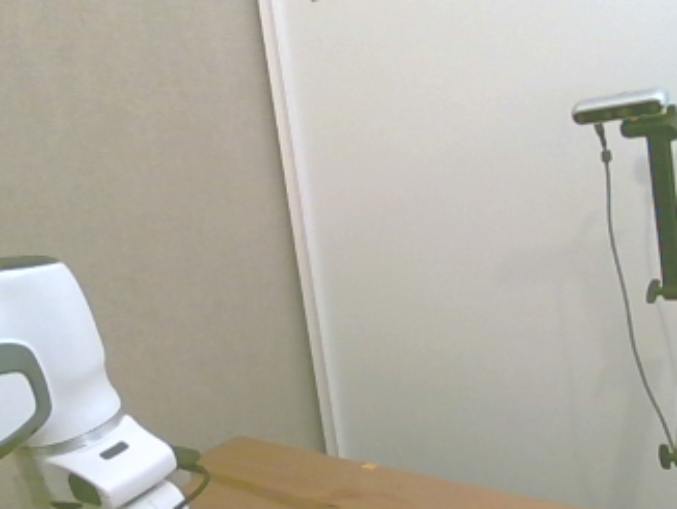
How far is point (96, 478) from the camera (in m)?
0.583
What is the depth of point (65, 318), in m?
0.584
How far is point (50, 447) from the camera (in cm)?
59.6
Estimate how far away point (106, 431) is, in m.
0.615
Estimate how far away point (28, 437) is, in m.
0.557
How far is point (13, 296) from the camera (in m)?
0.561
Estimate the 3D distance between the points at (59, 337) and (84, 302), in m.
0.036
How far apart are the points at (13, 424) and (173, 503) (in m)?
0.128
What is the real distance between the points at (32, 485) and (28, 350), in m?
0.120
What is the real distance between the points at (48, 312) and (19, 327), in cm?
2.2
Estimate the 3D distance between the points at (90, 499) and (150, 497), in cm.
4.2
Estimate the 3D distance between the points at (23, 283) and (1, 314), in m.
0.026
